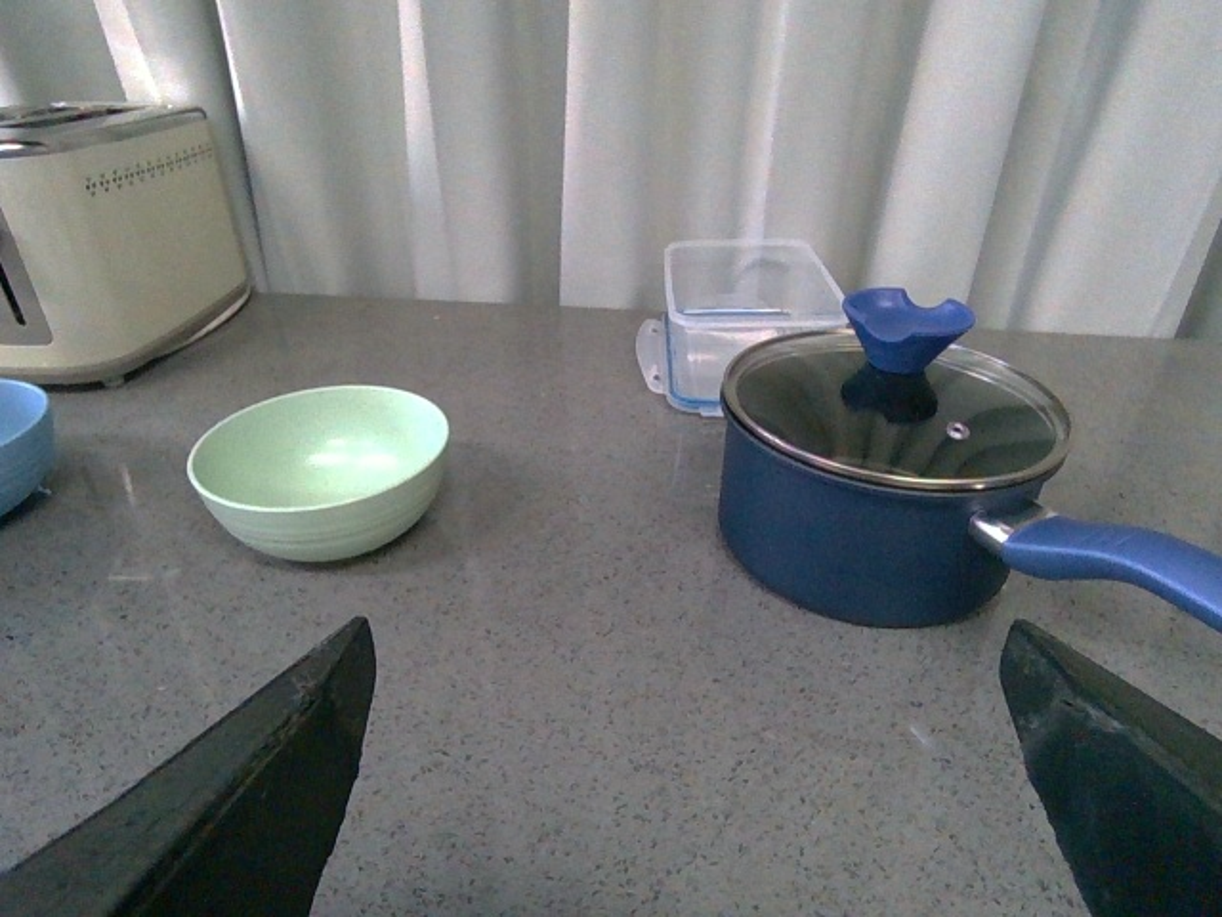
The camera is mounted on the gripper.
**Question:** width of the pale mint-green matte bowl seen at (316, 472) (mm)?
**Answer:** 125 mm

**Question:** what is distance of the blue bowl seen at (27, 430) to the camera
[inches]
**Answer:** 16.9 in

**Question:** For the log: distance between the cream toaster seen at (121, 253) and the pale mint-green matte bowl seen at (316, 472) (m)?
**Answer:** 0.282 m

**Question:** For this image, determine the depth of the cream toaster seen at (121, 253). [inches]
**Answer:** 22.7 in

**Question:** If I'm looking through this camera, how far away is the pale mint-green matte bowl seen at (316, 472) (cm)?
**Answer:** 46.4 cm

